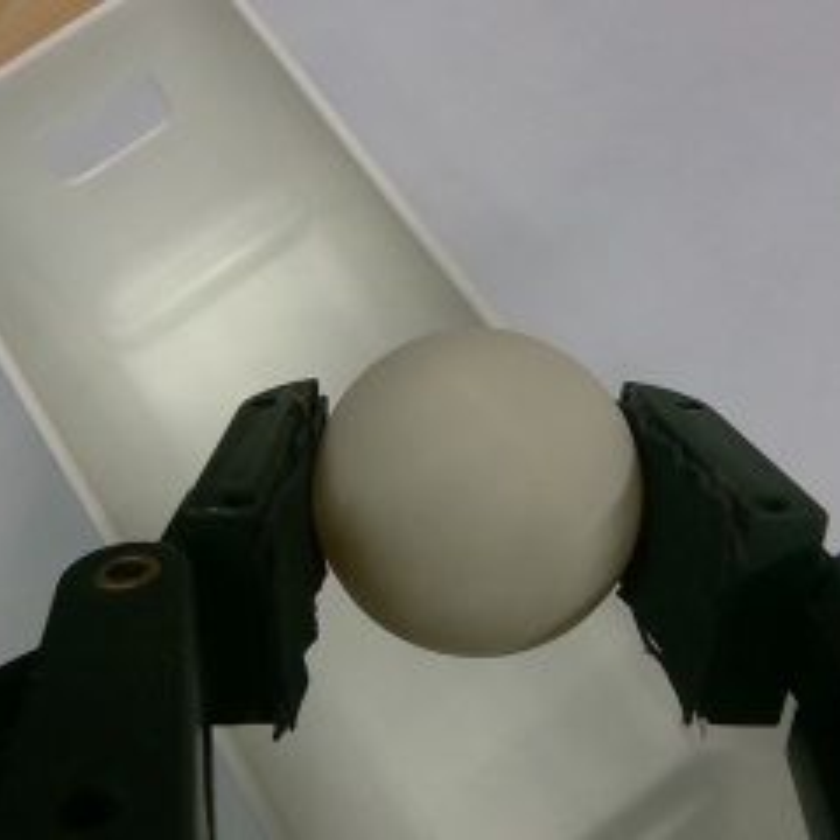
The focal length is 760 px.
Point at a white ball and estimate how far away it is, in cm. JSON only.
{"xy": [477, 474], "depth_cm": 7.8}
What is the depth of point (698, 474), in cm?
7.7
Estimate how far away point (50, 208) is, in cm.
23.2
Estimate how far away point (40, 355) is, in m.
0.20
